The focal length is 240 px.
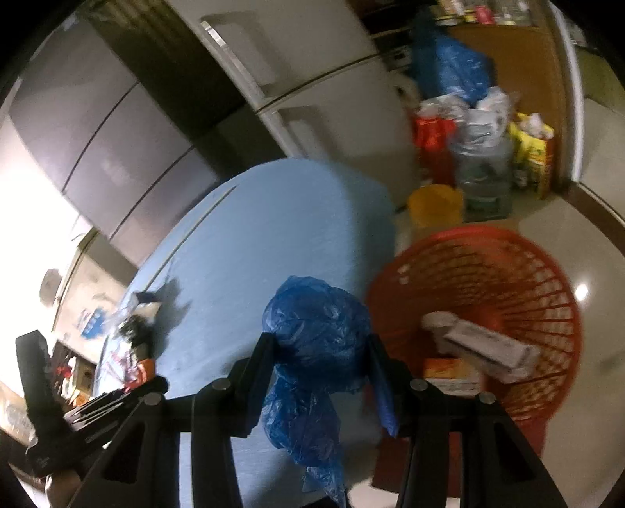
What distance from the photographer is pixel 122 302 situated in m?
0.634

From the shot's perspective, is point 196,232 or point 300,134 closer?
point 196,232

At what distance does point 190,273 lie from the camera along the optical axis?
40.9cm

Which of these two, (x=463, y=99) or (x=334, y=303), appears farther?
(x=463, y=99)

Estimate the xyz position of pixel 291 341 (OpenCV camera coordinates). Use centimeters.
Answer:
(-1.0, 2.9, 10.1)

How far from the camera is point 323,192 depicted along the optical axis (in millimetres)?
331

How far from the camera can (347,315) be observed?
103 mm

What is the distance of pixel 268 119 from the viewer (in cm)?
67.8

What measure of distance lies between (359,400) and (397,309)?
4.74 inches

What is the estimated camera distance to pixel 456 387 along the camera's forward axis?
0.219 meters

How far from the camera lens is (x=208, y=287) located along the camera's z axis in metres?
0.338

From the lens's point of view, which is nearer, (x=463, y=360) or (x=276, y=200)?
(x=463, y=360)

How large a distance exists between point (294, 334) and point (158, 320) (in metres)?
0.405

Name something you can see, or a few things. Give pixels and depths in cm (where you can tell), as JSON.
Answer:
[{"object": "orange packet", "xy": [449, 369], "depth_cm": 23.7}, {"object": "crumpled blue plastic bag", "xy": [312, 351], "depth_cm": 9.7}, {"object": "red basket", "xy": [508, 257], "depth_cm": 21.9}, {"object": "water jug", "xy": [484, 180]}, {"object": "yellow bucket", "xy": [436, 203], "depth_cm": 78.2}, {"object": "white box", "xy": [484, 347], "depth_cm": 21.4}]

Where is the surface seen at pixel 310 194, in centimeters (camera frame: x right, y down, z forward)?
(-0.7, -12.0, 34.8)

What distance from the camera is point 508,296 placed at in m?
0.245

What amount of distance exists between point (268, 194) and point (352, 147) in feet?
1.804

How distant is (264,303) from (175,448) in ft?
0.659
